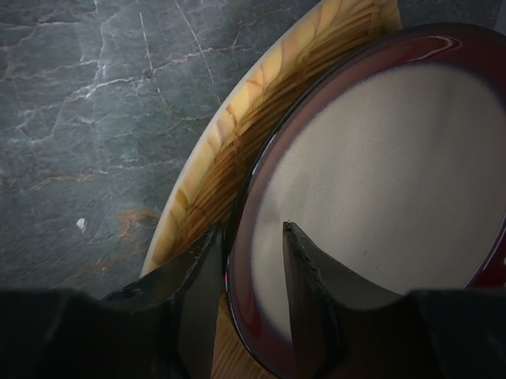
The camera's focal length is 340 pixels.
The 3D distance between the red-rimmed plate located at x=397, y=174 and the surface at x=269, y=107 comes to 88 millimeters.
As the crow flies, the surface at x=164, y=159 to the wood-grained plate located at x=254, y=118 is 44 millimeters.
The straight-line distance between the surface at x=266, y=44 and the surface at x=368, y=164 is 77 millimeters.
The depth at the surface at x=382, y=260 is 197 millimeters.
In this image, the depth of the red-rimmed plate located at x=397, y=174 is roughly 181 millimeters.
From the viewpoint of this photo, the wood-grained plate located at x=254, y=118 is 132 millimeters away.
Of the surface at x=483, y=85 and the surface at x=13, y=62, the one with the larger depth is the surface at x=483, y=85.
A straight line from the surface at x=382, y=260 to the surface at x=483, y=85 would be 108 millimeters long.
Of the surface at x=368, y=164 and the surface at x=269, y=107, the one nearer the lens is the surface at x=269, y=107.
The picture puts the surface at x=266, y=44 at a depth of 157 millimeters.
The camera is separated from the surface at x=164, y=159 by 147 millimeters.
